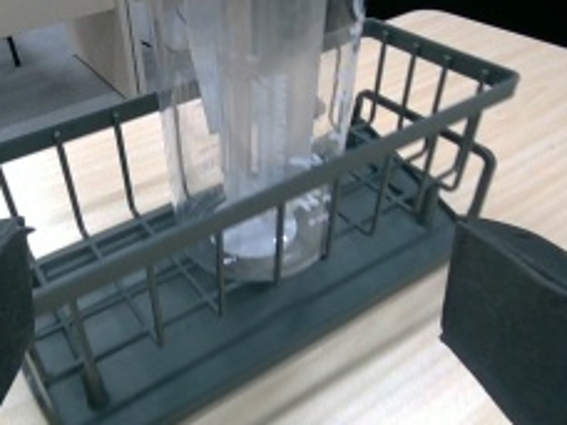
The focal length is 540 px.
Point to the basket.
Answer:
[230, 269]

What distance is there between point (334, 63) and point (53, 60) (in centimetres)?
215.4

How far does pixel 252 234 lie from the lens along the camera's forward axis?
0.209 meters

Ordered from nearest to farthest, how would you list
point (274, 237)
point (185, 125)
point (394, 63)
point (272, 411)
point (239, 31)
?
point (239, 31) < point (185, 125) < point (274, 237) < point (272, 411) < point (394, 63)

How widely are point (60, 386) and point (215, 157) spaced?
117 millimetres

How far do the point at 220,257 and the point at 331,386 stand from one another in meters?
0.093

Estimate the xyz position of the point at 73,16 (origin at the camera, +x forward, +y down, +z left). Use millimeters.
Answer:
(1510, -581, 618)

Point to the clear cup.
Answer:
(254, 95)

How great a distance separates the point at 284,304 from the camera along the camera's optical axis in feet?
0.848

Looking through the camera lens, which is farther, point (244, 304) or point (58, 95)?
point (58, 95)

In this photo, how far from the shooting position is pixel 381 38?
0.299 meters

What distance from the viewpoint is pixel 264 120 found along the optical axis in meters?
0.176

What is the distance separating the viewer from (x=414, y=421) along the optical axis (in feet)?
0.776

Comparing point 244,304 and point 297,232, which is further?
point 244,304

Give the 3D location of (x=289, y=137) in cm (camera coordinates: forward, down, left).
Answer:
(18.4, -2.5, -0.1)

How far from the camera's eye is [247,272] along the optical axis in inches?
8.69

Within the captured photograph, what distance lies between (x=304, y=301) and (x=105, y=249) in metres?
0.099

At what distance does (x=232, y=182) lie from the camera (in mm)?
191

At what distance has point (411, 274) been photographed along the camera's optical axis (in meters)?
0.287
